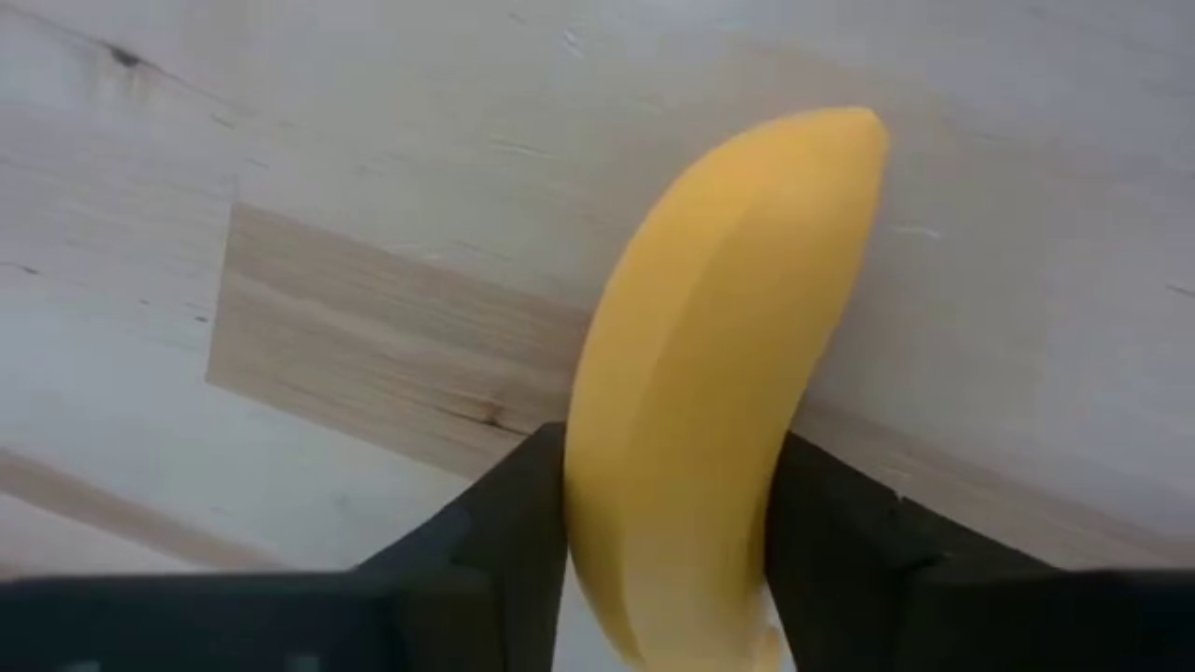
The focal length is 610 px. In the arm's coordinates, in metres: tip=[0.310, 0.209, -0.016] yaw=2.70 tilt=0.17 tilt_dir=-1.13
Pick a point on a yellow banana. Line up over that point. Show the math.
Yellow banana: at (719, 376)
Spot straight below the gripper: (656, 441)
Offset right in the picture ≈ 0.009 m
Offset up in the picture ≈ 0.021 m
Picture right, in the arm's axes = (cos(yaw), sin(yaw)) = (cos(2.70), sin(2.70)) = (-0.904, 0.427)
Picture up, in the arm's axes = (-sin(yaw), cos(yaw)) = (-0.427, -0.904)
Move = offset right × picture right + offset up × picture up = 0.009 × (-0.904, 0.427) + 0.021 × (-0.427, -0.904) = (-0.017, -0.015) m
Target = tip + move = (0.310, 0.209) + (-0.017, -0.015) = (0.293, 0.194) m
Distance to move = √((-0.017)² + (-0.015)²) = 0.023 m
Already lined up (within 0.02 m)? 0.023 ≥ 0.02, so no
